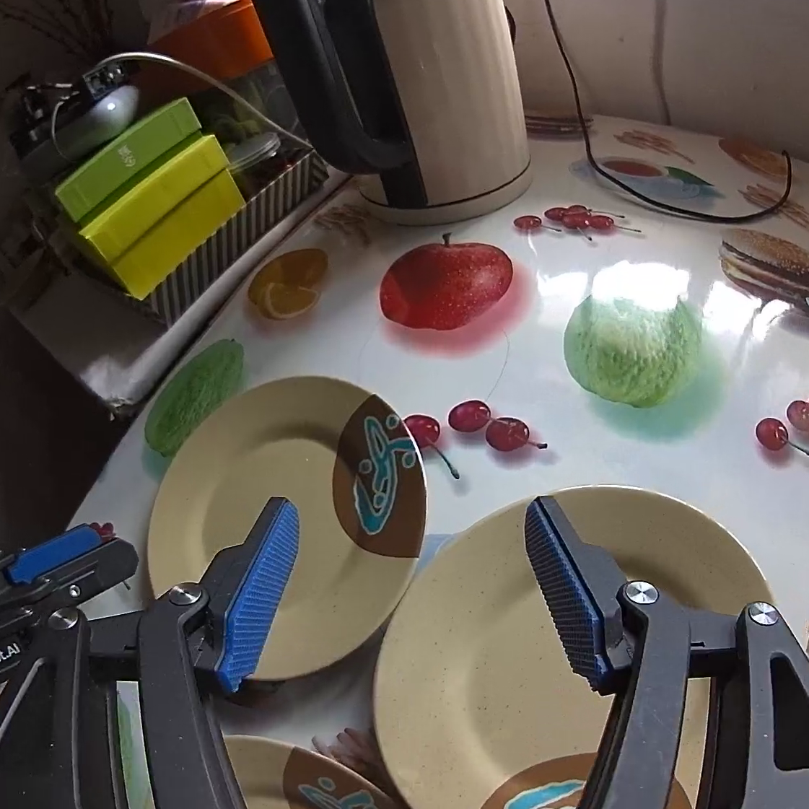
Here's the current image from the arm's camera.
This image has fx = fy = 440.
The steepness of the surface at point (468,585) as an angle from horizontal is 20°.
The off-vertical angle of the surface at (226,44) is 1°.
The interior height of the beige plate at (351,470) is 1.3 cm.
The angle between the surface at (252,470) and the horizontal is 4°.
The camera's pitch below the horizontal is 53°.
